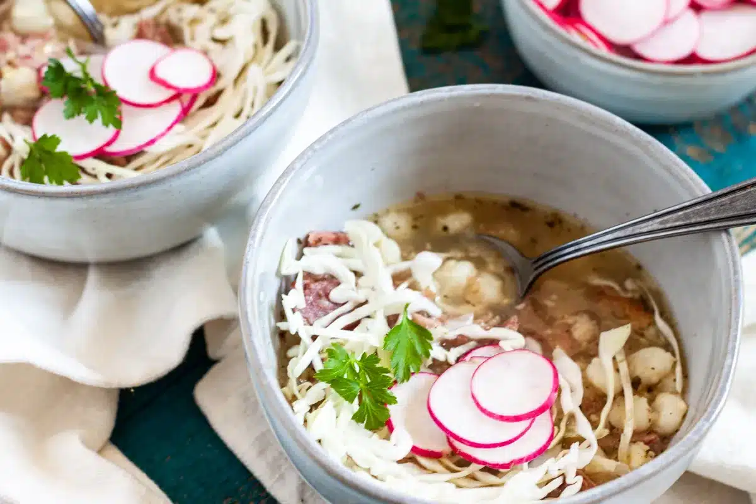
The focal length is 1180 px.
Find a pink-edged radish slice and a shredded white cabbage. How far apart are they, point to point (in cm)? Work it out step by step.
Pink-edged radish slice: at (513, 450), depth ~ 33.7 cm
Shredded white cabbage: at (608, 363), depth ~ 35.9 cm
Difference in the image plane ~ 3.9 cm
Depth difference = 35.9 - 33.7 = 2.2 cm
Total distance = sqrt(difference in the image plane**2 + depth difference**2) = sqrt(3.9**2 + 2.2**2) = 4.5 cm
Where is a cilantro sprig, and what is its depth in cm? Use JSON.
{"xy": [375, 375], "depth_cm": 34.1}
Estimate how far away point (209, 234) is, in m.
0.405
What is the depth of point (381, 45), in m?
0.450
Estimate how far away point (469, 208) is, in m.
0.403
